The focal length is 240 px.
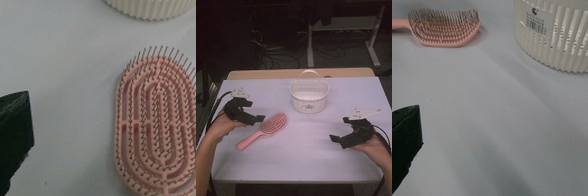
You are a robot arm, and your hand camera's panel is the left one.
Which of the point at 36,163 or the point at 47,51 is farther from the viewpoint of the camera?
the point at 47,51

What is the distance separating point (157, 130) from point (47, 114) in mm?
93

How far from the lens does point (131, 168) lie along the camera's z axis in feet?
0.581

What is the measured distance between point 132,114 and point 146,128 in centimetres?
1.6

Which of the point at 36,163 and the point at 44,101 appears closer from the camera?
the point at 36,163

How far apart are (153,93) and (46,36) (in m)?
0.126

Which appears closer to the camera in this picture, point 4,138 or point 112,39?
point 4,138

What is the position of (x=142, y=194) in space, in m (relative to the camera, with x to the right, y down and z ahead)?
(0.031, 0.065, 0.164)

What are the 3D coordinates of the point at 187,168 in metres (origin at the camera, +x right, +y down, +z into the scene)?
(0.066, 0.052, 0.175)

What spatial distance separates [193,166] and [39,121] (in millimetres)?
128

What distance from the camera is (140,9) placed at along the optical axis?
244 mm

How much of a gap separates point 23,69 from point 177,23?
17.0 centimetres

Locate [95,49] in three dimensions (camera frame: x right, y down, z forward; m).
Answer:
(-0.002, -0.049, 0.244)

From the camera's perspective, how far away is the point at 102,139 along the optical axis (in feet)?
0.663

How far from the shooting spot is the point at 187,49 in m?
0.242

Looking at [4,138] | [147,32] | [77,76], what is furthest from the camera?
[147,32]

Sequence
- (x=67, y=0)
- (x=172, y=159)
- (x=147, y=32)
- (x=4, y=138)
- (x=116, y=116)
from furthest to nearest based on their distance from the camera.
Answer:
(x=67, y=0) > (x=147, y=32) > (x=116, y=116) > (x=172, y=159) > (x=4, y=138)

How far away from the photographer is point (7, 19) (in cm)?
26.5

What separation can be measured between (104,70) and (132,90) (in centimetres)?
3.9

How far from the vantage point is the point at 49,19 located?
0.867ft

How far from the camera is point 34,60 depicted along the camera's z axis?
0.787 feet

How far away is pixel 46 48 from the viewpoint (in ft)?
0.809

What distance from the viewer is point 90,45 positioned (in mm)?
247
